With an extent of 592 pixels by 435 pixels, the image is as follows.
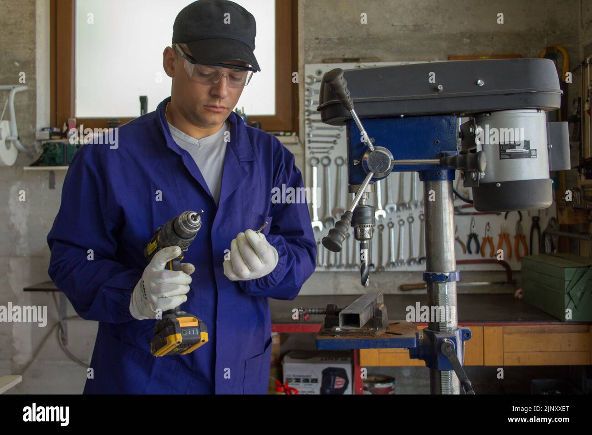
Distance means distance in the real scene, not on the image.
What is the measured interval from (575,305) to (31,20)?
341 centimetres

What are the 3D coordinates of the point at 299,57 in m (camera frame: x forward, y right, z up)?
(3.12, 0.02, 0.96)

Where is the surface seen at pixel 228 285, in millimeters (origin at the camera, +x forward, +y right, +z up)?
(1291, -167, -169)

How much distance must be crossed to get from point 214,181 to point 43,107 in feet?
7.90

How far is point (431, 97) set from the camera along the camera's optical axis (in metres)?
1.05

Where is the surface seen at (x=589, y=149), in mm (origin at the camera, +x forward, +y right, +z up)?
(2762, 1559, 361)

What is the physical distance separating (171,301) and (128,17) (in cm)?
269

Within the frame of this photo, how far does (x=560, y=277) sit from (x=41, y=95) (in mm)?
3096

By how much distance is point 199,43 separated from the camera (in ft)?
3.97

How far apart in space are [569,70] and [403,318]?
176 cm

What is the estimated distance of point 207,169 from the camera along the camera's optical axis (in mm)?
1344

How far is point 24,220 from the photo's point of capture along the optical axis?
10.6 ft

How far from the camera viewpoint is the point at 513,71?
104 cm

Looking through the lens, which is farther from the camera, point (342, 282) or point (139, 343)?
point (342, 282)

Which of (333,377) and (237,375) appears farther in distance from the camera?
(333,377)

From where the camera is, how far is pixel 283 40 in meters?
3.17

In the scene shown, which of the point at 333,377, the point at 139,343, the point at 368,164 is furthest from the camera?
the point at 333,377

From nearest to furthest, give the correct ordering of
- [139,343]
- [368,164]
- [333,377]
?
[368,164]
[139,343]
[333,377]

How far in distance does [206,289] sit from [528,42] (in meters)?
2.64

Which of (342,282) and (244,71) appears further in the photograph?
(342,282)

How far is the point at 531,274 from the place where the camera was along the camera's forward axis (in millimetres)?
2746

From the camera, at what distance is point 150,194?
4.14 ft

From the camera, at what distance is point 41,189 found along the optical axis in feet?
10.6
